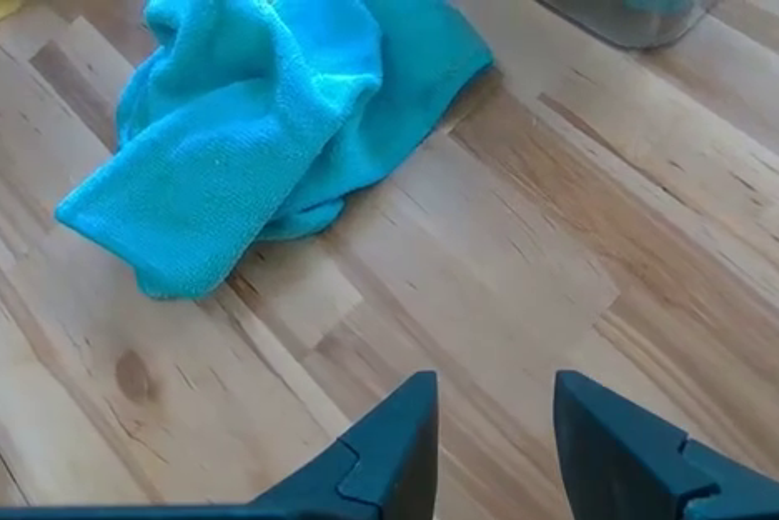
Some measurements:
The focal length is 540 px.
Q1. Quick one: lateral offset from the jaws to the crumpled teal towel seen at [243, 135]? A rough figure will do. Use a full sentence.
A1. Compared with the fingertips, the crumpled teal towel seen at [243, 135] sits off to the side by 10 centimetres left.

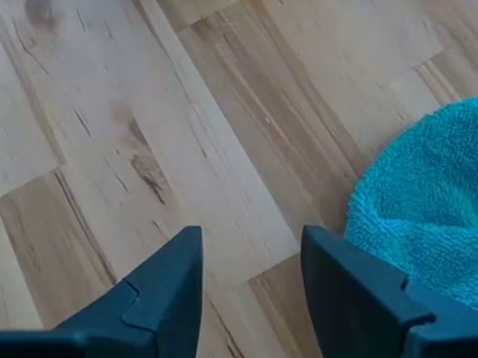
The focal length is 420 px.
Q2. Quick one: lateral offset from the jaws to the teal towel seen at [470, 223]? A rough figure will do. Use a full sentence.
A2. Compared with the fingertips, the teal towel seen at [470, 223] sits off to the side by 11 centimetres right.

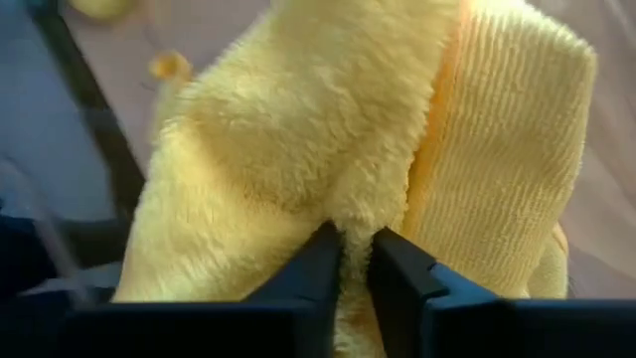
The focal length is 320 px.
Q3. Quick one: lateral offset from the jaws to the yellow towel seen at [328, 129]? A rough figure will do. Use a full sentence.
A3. Compared with the fingertips, the yellow towel seen at [328, 129] sits off to the side by 1 centimetre left.

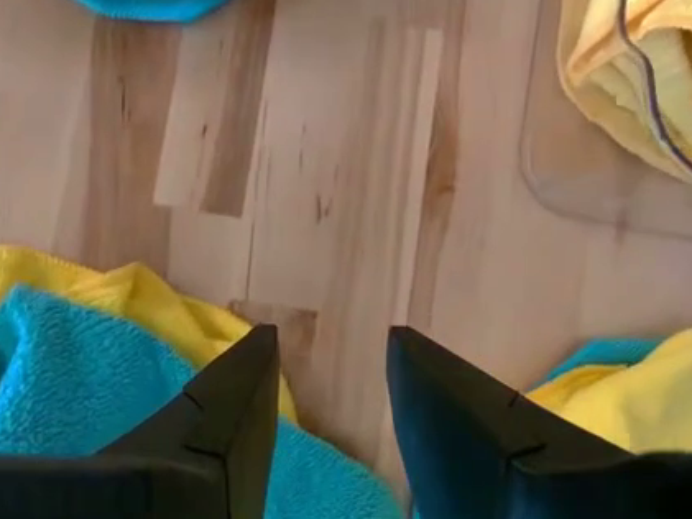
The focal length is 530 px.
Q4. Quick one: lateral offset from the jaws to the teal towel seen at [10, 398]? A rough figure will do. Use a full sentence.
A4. Compared with the fingertips, the teal towel seen at [10, 398] sits off to the side by 11 centimetres left.

